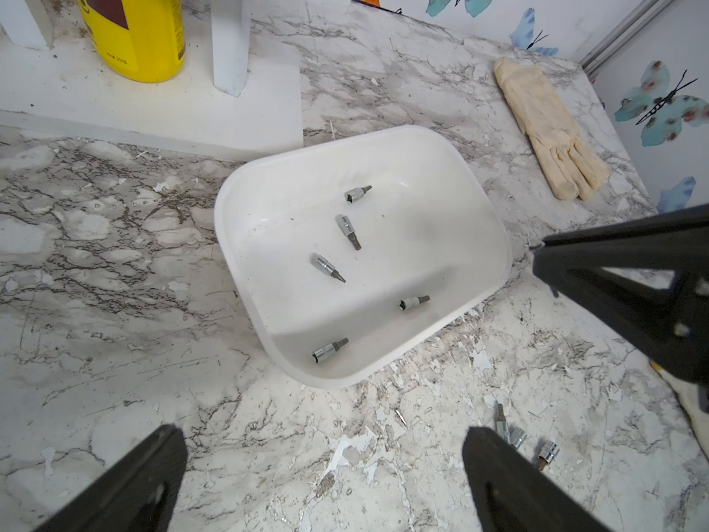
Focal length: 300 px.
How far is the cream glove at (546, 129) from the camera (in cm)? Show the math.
Physical size ≈ 24.3 cm
Edge pixels: (499, 59), (591, 195)
Size in the image = √((591 - 499)² + (195 - 59)²) = 164 px
Depth = focal length · physical size / size in the image = 300 · 24.3 / 164 = 44.5 cm
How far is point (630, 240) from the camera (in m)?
0.129
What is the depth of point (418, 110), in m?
0.401
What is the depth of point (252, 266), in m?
0.258
